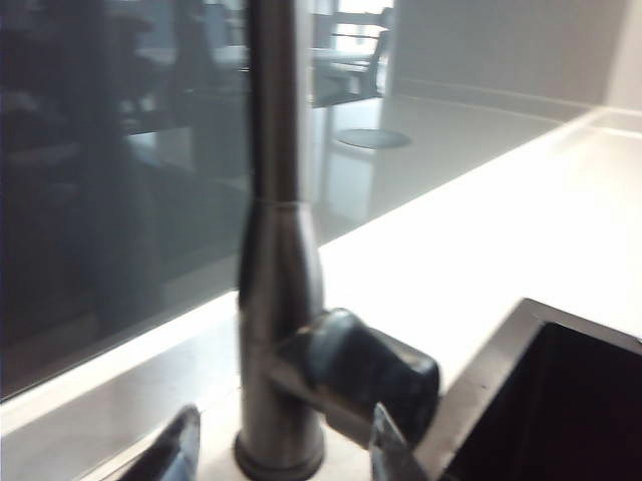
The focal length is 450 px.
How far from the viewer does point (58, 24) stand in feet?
0.572

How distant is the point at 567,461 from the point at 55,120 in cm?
41.5

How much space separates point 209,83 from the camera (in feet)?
0.782

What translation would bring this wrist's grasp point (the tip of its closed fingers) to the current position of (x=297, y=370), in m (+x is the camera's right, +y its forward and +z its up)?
(-0.004, 0.089, -0.014)

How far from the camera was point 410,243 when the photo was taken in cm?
46.3

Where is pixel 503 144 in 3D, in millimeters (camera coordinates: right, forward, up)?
(244, 644, 137)

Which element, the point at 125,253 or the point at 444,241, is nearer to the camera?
the point at 125,253

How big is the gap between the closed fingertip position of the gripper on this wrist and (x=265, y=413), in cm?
12.1

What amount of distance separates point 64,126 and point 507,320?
319 millimetres

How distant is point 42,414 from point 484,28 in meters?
0.508

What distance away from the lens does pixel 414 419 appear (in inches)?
6.82

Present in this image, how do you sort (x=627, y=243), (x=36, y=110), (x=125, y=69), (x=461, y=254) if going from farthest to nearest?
(x=627, y=243) > (x=461, y=254) > (x=125, y=69) > (x=36, y=110)

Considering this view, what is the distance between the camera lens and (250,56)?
0.158 metres

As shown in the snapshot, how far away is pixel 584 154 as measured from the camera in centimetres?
95.3

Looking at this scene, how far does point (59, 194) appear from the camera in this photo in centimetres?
19.3

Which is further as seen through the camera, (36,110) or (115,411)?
(115,411)

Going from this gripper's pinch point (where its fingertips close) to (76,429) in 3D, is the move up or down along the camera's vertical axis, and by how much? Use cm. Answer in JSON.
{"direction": "down", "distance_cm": 4.7}

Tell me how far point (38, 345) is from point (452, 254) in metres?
0.379

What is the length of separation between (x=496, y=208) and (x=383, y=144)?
11.08 inches

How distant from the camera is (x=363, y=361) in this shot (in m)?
0.175

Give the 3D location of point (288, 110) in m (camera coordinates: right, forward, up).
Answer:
(-0.015, 0.162, 0.047)

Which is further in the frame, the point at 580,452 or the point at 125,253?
the point at 580,452

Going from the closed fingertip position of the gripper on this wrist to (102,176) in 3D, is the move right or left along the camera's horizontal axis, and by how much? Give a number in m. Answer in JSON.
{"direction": "left", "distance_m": 0.093}

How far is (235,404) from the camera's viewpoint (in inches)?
10.48

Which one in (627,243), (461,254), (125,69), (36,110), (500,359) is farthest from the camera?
(627,243)

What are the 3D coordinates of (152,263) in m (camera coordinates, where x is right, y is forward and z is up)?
(-0.093, 0.240, -0.011)

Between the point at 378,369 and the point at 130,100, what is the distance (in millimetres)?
159
